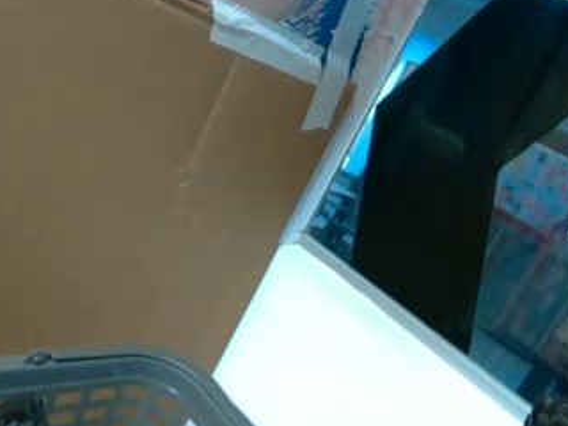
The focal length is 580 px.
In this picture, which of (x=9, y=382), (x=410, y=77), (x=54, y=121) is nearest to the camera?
(x=9, y=382)

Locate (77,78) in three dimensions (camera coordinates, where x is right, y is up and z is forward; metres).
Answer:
(-0.190, 0.123, 0.528)

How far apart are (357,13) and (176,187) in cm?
31.7

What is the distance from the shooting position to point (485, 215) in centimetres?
71.4

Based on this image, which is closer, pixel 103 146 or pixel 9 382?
pixel 9 382

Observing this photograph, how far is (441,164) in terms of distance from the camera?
0.763 m

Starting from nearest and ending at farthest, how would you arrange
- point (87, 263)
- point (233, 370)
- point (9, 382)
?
point (9, 382)
point (87, 263)
point (233, 370)

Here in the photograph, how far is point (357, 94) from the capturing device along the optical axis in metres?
0.808

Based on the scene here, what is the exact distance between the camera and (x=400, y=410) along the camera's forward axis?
2.347 ft

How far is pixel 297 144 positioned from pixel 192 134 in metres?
0.171

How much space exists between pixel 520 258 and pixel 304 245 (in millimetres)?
308

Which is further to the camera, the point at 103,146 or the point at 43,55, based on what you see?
the point at 103,146

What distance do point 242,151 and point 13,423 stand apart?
63.5 centimetres

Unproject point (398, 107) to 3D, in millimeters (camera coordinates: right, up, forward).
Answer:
(161, 149, 818)

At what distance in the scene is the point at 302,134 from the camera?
76.9 centimetres

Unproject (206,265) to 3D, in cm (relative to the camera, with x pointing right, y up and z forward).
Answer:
(-10.3, -7.0, 77.0)

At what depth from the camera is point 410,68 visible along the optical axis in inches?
32.04

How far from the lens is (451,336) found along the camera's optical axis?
28.28 inches

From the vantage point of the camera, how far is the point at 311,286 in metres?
0.827

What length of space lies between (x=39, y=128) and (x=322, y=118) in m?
0.376

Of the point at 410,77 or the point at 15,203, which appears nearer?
the point at 15,203

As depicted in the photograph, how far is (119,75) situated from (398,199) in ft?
1.352

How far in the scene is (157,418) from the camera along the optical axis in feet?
1.900
